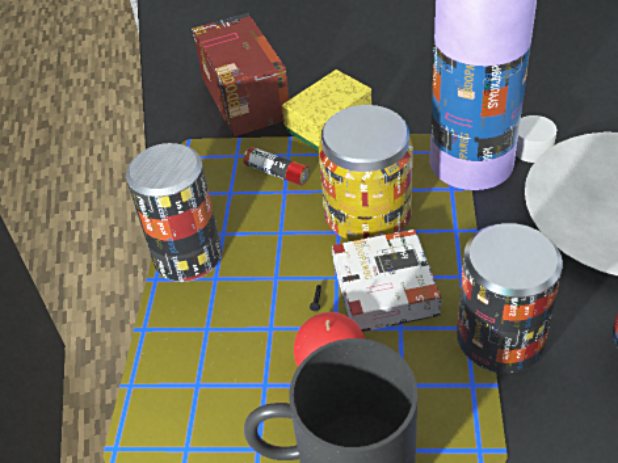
- 70 inches — is the spot at pixel (518, 87) closer than that to the camera? (yes/no)
- Yes.
- Would the sponge at (322, 105) be more than 22 inches from the camera in this shot? (yes/no)
- Yes.
- distance the can at (175, 211) and the bottle at (483, 37)
Measure in inches.
- About 12.0 inches.
- Who is nearer to the camera, the battery at (276, 165) or the can at (175, 211)?
- The can.
- Relative to the camera, is the spot at pixel (151, 192) farther off than the spot at pixel (596, 197)? (yes/no)
- No.
